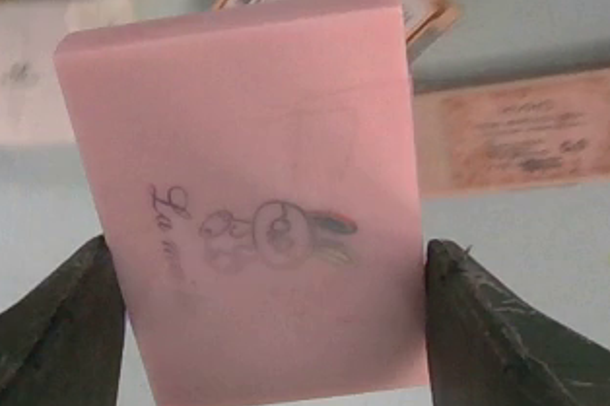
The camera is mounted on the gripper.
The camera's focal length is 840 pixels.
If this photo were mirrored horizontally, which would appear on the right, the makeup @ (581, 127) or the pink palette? the pink palette
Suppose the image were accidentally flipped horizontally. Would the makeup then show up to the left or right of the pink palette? left
